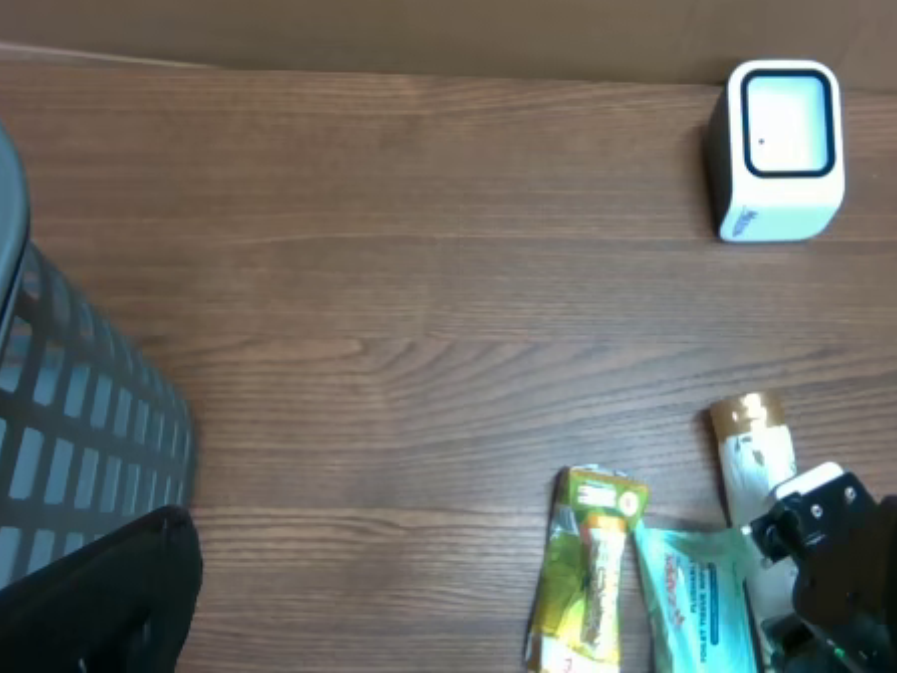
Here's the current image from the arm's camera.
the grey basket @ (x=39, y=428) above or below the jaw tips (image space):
above
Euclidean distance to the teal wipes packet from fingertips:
14.6 in
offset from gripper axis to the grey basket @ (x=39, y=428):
left by 7.7 in; down by 3.2 in
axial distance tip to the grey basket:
5.4 in
